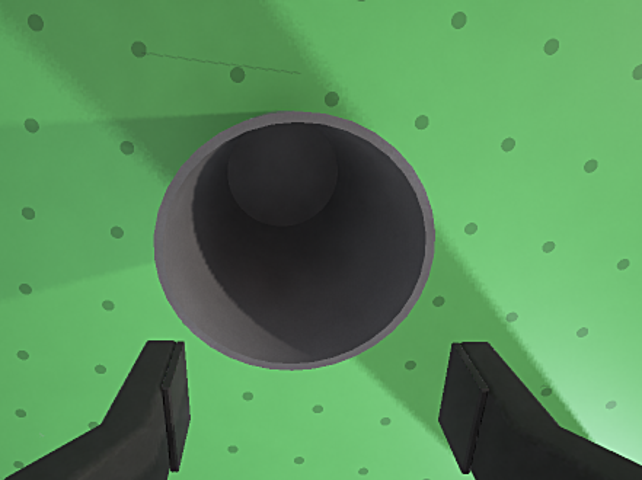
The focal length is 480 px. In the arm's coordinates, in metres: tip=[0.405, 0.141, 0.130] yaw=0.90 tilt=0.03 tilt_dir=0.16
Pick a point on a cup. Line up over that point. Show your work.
Cup: at (294, 240)
Going straight down, the gripper lands at: (287, 200)
Offset right in the picture: about 0.004 m
Offset up in the picture: about -0.016 m
Picture right, in the arm's axes = (cos(yaw), sin(yaw)) = (cos(0.90), sin(0.90)) = (0.622, 0.783)
Picture up, in the arm's axes = (-sin(yaw), cos(yaw)) = (-0.783, 0.622)
Move = offset right * picture right + offset up * picture up = 0.004 * (0.622, 0.783) + (-0.016) * (-0.783, 0.622) = (0.015, -0.007) m
Goal = tip + move = (0.405, 0.141) + (0.015, -0.007) = (0.420, 0.134) m
Distance to move = sqrt(0.015^2 + (-0.007)^2) = 0.017 m
Lined up before moving (within 0.02 m)? 0.017 < 0.02, so yes
